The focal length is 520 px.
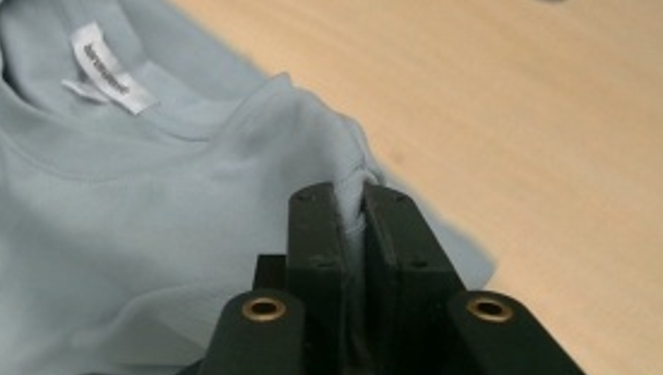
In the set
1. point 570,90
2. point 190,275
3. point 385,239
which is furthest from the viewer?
point 570,90

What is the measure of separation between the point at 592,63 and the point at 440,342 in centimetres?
33.4

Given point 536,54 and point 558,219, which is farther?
point 536,54

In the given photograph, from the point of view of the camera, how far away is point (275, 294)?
7.4 cm

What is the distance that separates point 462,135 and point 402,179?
5.1 centimetres

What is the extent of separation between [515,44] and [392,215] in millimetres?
291

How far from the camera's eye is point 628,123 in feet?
1.077

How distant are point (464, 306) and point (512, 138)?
0.813ft

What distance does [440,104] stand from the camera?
11.96 inches

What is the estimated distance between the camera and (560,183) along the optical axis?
29.2 centimetres

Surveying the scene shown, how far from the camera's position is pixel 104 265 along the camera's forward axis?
0.628ft

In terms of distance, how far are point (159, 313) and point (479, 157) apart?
18.8cm

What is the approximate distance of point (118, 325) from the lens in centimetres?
18.4

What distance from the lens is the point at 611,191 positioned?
11.67 inches

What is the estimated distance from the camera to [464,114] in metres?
0.304

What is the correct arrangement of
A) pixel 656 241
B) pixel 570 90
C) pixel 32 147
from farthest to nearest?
pixel 570 90
pixel 656 241
pixel 32 147

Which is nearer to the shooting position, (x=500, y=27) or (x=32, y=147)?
(x=32, y=147)

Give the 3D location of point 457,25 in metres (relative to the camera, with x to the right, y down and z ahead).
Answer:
(0.081, -0.105, 0.345)

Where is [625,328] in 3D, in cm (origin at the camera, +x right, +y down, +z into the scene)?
(13.8, 6.6, 25.3)

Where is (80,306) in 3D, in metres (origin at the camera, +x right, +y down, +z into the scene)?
(-0.096, 0.045, 0.193)

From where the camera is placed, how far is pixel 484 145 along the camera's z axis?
11.60 inches

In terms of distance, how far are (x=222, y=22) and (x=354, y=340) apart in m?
0.250

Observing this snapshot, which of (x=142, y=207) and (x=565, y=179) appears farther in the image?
(x=565, y=179)
